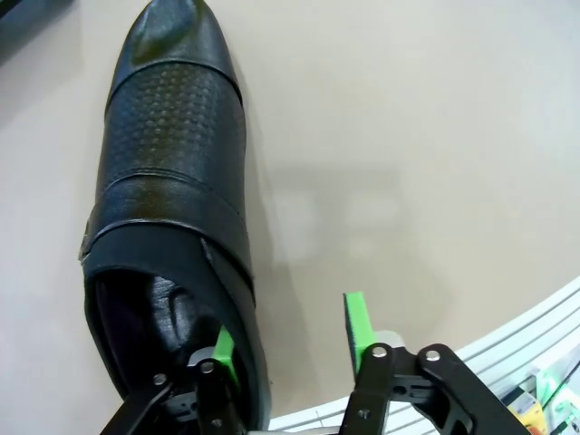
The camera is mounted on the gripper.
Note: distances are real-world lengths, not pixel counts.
- Give an estimate of the distance between pixel column 40, row 136 and pixel column 67, row 210.
- around 0.064 m
- Give the 3D distance separating pixel column 155, row 25 and pixel column 212, row 79.
- around 0.056 m
- Say which is more distant from the camera: pixel column 532, row 327 or pixel column 67, row 210.
- pixel column 532, row 327
- what depth is pixel column 40, row 136 at
- around 0.186 m
- Straight-line distance, pixel column 294, row 280 to pixel column 311, row 39?
- around 0.151 m
- What's the camera's distance to pixel column 212, row 79?
- around 0.148 m
- What's the distance from my viewpoint to pixel column 294, row 280?
- around 0.195 m
- what is distance of pixel column 311, row 39 to the camera
- around 0.186 m
